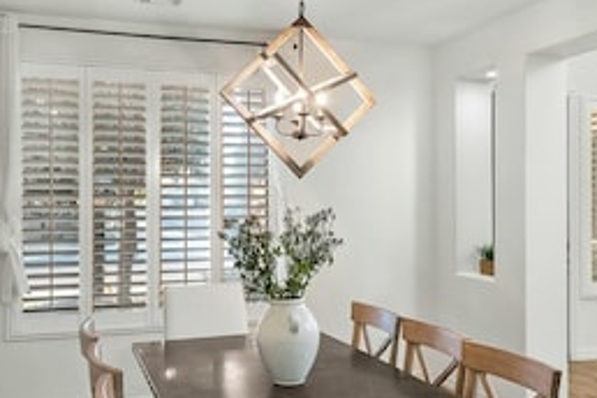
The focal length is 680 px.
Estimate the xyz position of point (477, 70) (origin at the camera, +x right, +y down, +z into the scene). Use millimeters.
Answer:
(1342, -961, 5104)

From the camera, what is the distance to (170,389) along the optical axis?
8.41ft

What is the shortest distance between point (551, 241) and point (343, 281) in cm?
156

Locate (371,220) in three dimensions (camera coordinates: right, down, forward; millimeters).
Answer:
(575, 172, 5380)

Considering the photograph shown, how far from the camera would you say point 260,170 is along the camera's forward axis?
5062 mm

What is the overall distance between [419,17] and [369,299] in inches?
85.0

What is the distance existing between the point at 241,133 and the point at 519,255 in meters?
2.12

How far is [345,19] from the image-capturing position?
188 inches

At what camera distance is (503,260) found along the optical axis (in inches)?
184

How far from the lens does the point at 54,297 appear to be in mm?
4582

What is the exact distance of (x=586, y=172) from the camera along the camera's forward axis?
6369 millimetres

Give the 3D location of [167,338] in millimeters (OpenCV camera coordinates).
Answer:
(-690, 740, 3619)

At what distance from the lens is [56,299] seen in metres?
4.59

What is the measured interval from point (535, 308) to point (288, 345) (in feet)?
8.33

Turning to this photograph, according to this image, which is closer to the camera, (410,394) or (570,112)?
(410,394)

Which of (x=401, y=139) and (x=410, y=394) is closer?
(x=410, y=394)

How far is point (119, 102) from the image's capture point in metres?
4.73

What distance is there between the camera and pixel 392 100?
5449 mm

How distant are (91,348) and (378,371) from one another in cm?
115

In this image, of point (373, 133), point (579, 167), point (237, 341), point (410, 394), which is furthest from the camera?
point (579, 167)

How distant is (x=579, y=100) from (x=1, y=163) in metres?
5.09

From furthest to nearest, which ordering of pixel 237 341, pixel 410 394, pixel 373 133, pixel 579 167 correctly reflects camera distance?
pixel 579 167 > pixel 373 133 > pixel 237 341 > pixel 410 394

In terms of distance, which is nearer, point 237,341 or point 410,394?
point 410,394
